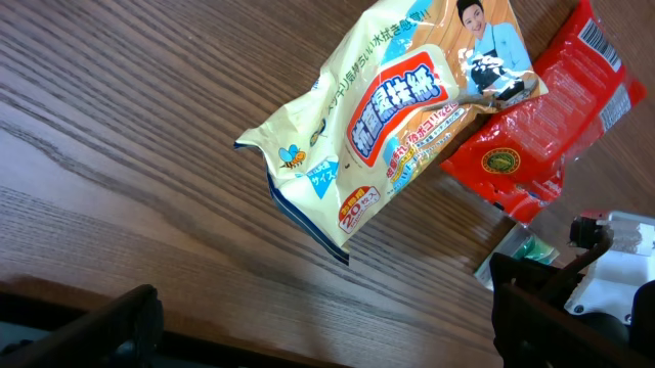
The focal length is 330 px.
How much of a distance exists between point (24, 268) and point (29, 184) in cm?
6.8

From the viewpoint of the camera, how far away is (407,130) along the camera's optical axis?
0.806ft

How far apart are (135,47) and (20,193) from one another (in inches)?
4.94

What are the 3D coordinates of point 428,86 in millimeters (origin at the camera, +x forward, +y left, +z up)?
(221, -67, 66)

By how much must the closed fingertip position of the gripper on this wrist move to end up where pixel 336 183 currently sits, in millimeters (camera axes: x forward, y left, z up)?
(121, -6, 35)

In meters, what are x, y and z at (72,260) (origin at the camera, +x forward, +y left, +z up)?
(0.244, 0.190, -0.056)

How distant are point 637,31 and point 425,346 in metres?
0.368

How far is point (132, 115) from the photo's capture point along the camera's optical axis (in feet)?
0.706

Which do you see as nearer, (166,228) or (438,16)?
(438,16)

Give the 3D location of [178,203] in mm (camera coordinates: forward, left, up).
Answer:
(246, 112, -14)

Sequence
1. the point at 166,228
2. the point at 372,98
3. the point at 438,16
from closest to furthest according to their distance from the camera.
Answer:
the point at 438,16
the point at 372,98
the point at 166,228

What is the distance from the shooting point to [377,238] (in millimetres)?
304

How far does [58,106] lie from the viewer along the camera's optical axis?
0.203m

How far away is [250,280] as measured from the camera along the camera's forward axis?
289 millimetres

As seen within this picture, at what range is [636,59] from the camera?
0.967 feet

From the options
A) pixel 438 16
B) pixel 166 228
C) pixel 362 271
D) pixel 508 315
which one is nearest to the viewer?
pixel 508 315

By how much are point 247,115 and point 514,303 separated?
19.8 centimetres

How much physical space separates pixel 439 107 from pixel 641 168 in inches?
11.09

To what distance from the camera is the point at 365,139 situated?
229mm

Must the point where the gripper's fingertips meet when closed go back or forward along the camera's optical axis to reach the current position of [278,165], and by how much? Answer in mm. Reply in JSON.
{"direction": "forward", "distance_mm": 113}

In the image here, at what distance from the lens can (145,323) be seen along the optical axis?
88 millimetres

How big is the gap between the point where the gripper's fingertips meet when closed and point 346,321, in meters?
0.264

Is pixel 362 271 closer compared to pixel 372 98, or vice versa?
pixel 372 98

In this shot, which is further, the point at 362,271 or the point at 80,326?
the point at 362,271

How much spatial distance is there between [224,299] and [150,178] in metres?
0.124

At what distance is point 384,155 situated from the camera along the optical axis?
242mm

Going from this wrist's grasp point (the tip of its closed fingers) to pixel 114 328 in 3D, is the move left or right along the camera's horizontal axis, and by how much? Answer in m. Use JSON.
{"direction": "left", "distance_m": 0.048}
